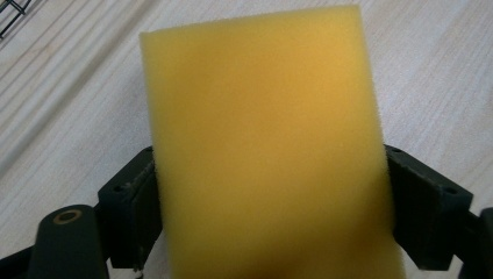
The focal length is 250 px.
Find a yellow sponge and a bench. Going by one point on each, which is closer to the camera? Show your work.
Yellow sponge: pixel (262, 140), depth ≈ 7.1 cm
Bench: pixel (442, 70), depth ≈ 11.3 cm
Comparison: 7.1 < 11.3
Closer to the camera: yellow sponge
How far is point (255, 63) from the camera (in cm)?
7.1
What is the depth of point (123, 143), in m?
0.107
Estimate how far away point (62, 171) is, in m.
0.105
